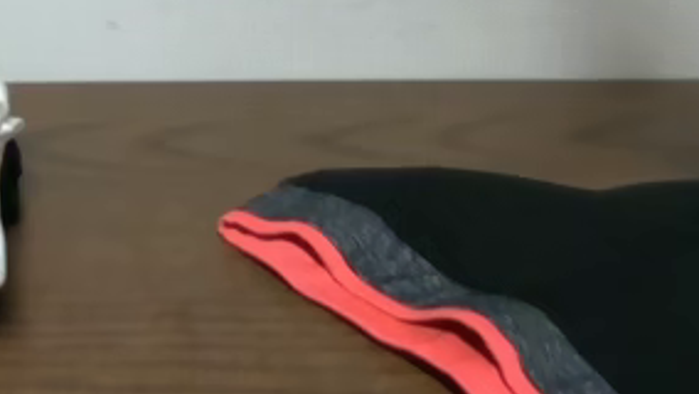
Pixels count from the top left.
The 3D distance between the spot at [119, 163] and the spot at [399, 60] comes to 25.2 cm.
The 3D distance between the spot at [429, 215] and the spot at [449, 353] comes to 10.8 cm.
The 3D distance between the spot at [390, 153] and the spot at [55, 281] comes to 24.2 cm.
